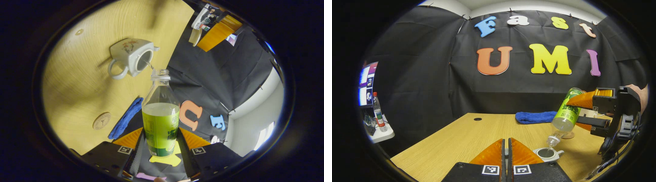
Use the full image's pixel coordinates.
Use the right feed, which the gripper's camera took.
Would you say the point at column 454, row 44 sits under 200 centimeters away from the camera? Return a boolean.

true

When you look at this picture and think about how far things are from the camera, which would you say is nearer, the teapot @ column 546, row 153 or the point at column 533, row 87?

teapot @ column 546, row 153

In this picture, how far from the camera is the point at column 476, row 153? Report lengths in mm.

239

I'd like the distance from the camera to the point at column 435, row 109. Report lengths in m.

0.688

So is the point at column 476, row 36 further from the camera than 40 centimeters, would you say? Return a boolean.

true

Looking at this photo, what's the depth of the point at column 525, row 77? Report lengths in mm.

670

